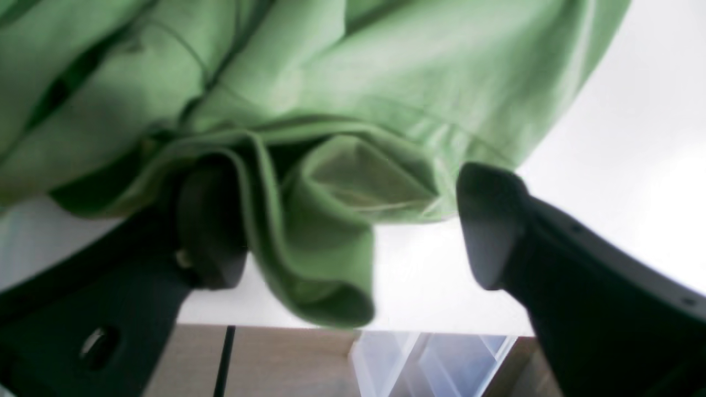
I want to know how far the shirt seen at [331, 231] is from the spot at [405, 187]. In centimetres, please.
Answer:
3.3
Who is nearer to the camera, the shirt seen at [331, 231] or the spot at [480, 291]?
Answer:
shirt seen at [331, 231]
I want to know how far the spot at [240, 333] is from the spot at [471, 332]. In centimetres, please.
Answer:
107.1
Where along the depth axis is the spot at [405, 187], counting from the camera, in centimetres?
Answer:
10.2
